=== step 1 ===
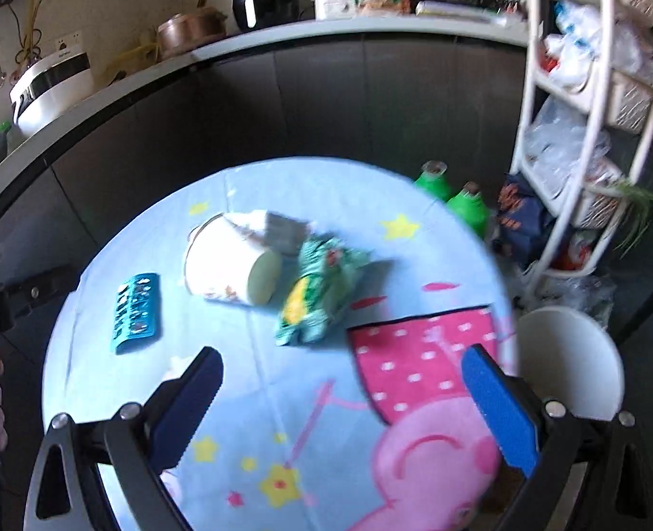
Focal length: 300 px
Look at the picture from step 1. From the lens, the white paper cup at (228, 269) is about nine inches away.
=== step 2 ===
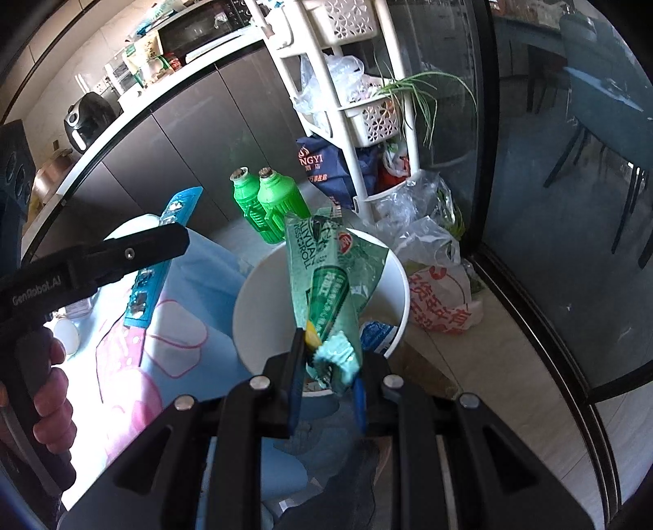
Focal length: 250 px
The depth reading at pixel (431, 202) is twenty-four inches.
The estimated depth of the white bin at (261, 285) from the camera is twelve inches.
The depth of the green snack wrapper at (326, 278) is four inches.
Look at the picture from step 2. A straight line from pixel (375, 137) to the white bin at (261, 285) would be nineteen inches long.
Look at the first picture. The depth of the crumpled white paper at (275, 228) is eleven inches.
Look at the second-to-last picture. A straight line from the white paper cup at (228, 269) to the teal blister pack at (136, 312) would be five inches long.
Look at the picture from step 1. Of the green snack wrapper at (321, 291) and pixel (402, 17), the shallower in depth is the green snack wrapper at (321, 291).
